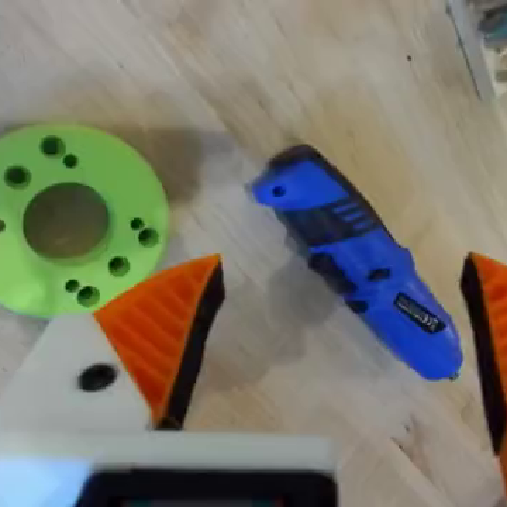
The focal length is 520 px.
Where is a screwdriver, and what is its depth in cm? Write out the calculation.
Pixel: (359, 282)
Opposite edges: (338, 290), (395, 241)
Size in pixels = sqrt((395 - 338)^2 + (290 - 241)^2) = 75 px
True size: about 4.6 cm
Distance = focal length * true size / size in pixels = 520 * 4.6 / 75 = 31.9 cm
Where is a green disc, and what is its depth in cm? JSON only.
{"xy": [59, 218], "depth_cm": 24.3}
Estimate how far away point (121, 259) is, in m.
0.25
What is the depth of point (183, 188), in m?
0.28
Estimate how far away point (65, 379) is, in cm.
11.8
